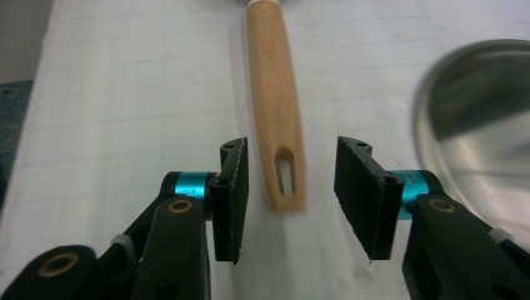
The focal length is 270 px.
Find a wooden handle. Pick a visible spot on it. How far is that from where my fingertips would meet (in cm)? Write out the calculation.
Where the fingertips would meet: at (286, 165), depth ≈ 11.2 cm
Wooden handle: at (276, 114), depth ≈ 13.0 cm
Ahead = object depth − fingertip depth = 13.0 − 11.2 = 1.8 cm
Right of the fingertips ≈ -0.3 cm
Down from the fingertips ≈ -2.3 cm
Distance = √(ahead² + right² + down²) = √(1.8² + (-0.3)² + (-2.3)²) = 2.9 cm
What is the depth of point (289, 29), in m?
0.173
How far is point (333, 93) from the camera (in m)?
0.155
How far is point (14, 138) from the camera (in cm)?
14.1
